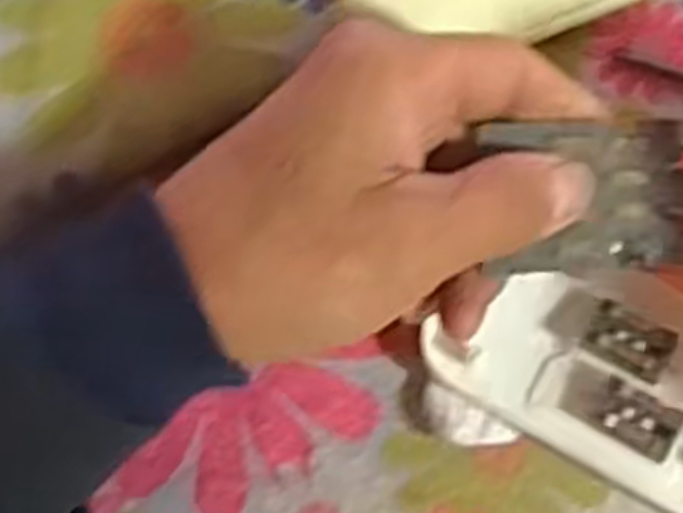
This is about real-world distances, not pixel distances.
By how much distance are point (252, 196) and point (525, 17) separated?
13.1 cm

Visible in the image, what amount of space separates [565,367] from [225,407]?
0.10 metres

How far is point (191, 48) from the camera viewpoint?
33.9 centimetres

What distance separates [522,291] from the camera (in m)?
0.34

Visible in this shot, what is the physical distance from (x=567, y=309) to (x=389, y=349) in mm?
56

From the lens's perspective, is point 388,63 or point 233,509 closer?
point 388,63

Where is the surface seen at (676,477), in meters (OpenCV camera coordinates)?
(0.096, 0.063, 0.312)

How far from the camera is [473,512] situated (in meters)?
0.32

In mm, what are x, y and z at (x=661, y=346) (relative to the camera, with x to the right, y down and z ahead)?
(94, 27, 319)

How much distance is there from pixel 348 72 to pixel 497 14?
9.2 centimetres

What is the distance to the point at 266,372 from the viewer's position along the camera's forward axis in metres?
0.34

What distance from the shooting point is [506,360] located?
33.0 cm

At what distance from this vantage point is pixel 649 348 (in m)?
0.32

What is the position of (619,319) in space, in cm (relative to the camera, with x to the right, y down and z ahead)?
(8.2, 1.9, 32.1)

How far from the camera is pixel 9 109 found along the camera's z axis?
326 mm

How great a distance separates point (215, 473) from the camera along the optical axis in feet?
1.09

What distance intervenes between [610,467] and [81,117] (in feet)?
0.60

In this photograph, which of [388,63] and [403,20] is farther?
[403,20]

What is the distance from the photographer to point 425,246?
265 mm
